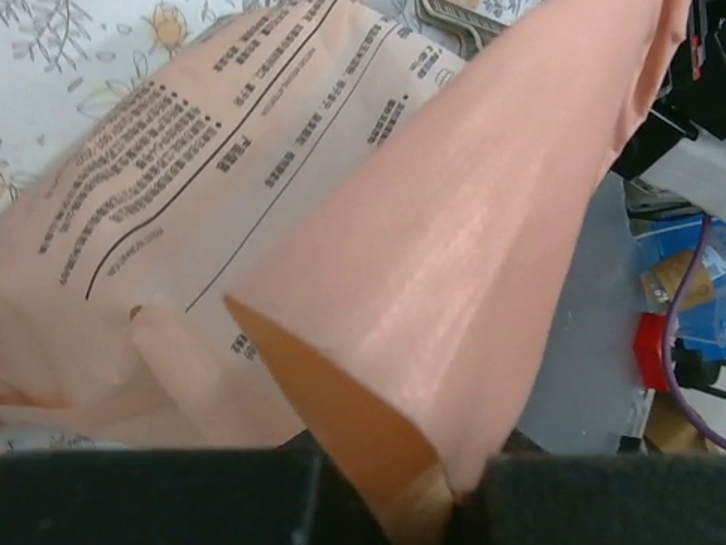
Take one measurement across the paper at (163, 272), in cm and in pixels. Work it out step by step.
Real size ≈ 16.9 cm
Edge pixels: (91, 435), (281, 8)
Size in pixels = sqrt((281 - 91)^2 + (435 - 8)^2) = 467 px
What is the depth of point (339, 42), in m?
0.227
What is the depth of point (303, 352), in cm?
5.3
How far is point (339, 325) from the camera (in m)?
0.054
